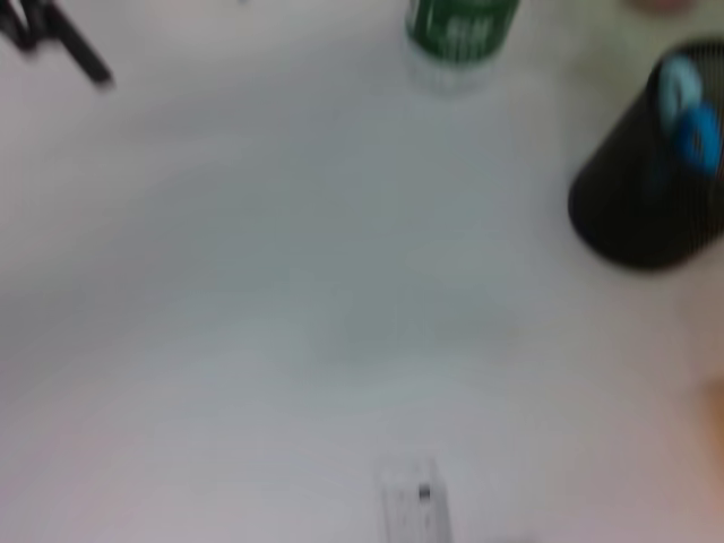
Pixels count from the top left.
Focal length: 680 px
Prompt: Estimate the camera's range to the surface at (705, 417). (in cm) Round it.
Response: 35 centimetres

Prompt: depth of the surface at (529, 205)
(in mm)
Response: 395 millimetres

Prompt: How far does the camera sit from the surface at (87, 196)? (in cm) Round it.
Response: 37 centimetres

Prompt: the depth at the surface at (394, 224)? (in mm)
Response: 382 millimetres

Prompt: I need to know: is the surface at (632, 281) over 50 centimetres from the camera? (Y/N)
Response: N

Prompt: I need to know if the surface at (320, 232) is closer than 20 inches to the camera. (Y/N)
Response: Y

